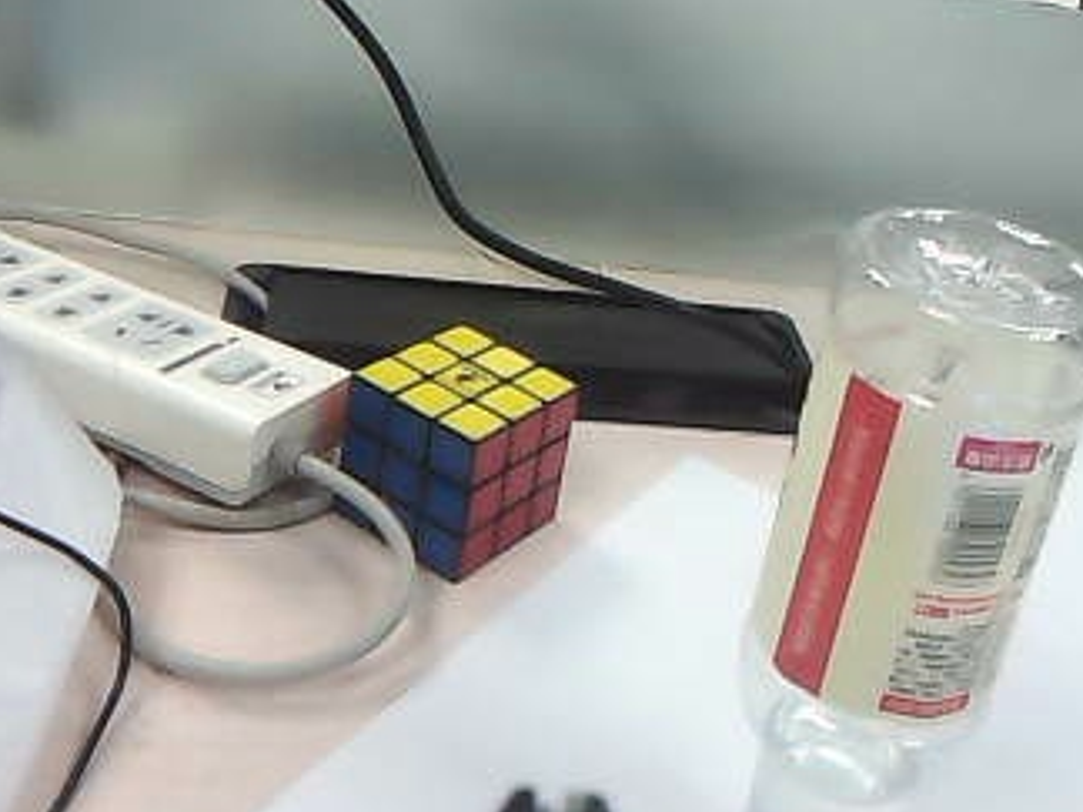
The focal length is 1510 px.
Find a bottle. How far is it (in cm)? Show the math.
Position in the image: (917, 526)
Edge pixels: (767, 556), (1013, 618)
Size in the image = sqrt((1013 - 767)^2 + (618 - 556)^2) = 254 px
Actual size ≈ 5.9 cm
Distance = focal length * actual size / size in the image = 1510 * 5.9 / 254 = 35.1 cm
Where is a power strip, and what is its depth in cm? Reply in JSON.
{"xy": [111, 359], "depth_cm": 53.0}
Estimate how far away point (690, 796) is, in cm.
45.1
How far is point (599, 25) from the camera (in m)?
0.716
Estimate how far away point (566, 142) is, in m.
0.740
